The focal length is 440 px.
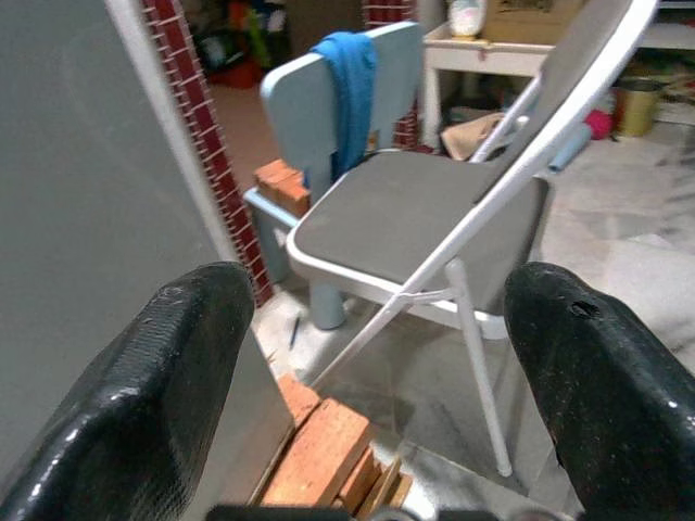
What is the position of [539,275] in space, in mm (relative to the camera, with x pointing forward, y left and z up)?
(92, -39, -3)

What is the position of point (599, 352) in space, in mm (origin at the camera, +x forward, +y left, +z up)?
(69, -39, -14)

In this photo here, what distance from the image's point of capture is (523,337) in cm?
9.4

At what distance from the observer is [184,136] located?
855 mm

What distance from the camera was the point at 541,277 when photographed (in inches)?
3.58

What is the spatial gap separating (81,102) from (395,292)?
431 mm

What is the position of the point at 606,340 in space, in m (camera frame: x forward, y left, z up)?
(0.068, -0.040, -0.012)

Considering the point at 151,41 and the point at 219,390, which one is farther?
the point at 151,41

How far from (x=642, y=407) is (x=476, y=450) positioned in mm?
875

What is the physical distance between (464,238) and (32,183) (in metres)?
0.393

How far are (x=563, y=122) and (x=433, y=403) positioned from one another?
68.3cm

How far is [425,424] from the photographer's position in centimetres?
89.0

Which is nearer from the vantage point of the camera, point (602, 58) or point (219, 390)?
point (219, 390)

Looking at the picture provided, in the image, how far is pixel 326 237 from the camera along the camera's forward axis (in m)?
0.726

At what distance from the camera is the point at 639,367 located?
0.206 ft

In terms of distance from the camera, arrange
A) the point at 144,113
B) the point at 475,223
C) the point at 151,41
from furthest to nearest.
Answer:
the point at 151,41
the point at 475,223
the point at 144,113

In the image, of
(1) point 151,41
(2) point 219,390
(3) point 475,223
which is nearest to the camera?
(2) point 219,390

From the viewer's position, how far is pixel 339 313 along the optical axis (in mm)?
1094

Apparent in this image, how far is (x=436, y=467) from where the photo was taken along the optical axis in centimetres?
82.8

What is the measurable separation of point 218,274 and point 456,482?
85.1cm

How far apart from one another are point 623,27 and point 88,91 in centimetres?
40.2

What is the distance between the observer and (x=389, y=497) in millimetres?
793

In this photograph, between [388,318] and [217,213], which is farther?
[217,213]
